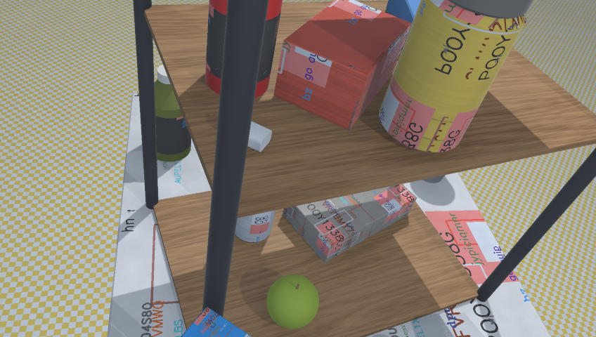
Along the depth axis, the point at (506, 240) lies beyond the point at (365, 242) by 44.1 inches.
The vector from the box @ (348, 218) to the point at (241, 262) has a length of 6.1 inches.
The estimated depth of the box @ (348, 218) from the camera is 25.3 inches.
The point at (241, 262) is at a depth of 24.0 inches.
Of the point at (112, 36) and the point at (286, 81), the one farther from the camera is the point at (112, 36).
